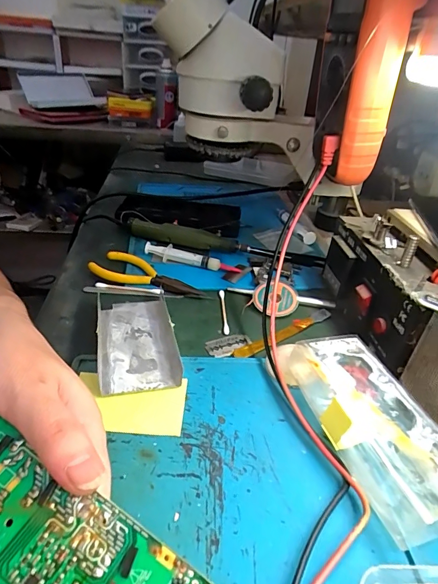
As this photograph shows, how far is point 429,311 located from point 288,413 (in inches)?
4.71

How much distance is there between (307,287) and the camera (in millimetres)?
444

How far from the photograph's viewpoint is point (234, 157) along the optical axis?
18.76 inches

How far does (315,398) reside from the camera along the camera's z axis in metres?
0.291

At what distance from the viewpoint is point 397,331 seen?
0.290m

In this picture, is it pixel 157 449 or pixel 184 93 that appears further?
pixel 184 93

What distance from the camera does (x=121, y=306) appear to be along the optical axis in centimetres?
38.0

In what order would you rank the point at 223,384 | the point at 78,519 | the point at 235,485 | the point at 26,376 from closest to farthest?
1. the point at 78,519
2. the point at 26,376
3. the point at 235,485
4. the point at 223,384

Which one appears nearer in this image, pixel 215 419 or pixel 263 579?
pixel 263 579

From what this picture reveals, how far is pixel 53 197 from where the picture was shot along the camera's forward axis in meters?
1.149

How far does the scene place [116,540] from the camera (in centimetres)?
16.3

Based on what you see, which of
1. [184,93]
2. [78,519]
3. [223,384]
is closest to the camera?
[78,519]

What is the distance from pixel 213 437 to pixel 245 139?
1.103ft

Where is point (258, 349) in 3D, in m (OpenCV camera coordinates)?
(0.035, 0.051, 0.341)

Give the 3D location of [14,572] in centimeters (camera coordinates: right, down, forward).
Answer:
(-8.0, 11.1, 15.2)

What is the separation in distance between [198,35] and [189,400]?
1.228 ft

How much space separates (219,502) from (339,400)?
9.7 centimetres

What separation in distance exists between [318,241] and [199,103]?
236mm

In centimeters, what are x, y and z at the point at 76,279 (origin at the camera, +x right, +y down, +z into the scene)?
(-15.3, -1.3, 41.5)

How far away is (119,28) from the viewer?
110.4 cm

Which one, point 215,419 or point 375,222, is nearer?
point 215,419

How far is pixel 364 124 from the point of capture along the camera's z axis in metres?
0.310

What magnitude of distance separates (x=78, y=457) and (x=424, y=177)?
72.6cm
